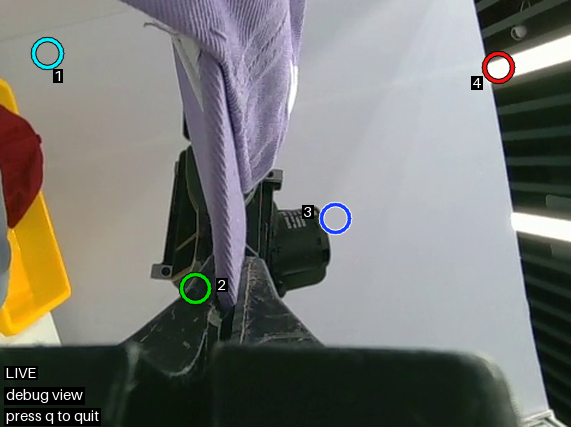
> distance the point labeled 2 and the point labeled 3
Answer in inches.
33
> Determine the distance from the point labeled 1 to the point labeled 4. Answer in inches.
99
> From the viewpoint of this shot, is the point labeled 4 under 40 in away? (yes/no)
no
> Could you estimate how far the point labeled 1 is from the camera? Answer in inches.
33
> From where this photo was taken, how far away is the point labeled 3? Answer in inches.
37
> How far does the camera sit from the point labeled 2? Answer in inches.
4
